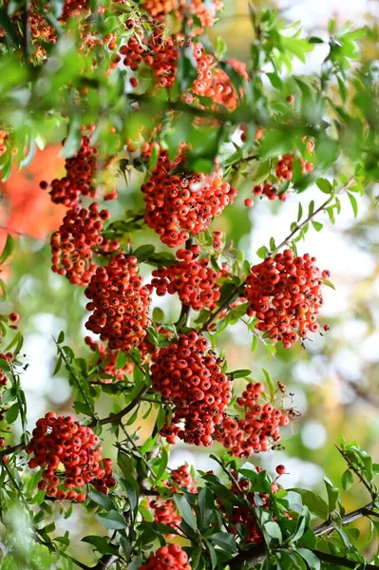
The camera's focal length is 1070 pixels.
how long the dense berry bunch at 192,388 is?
around 6.6 centimeters
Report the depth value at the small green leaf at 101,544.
Close to 62.4 centimeters.
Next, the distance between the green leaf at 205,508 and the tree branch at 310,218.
Around 20.7 centimeters.
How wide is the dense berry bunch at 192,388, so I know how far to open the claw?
The dense berry bunch at 192,388: about 4.6 centimeters.
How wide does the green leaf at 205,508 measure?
The green leaf at 205,508: about 0.9 centimeters.
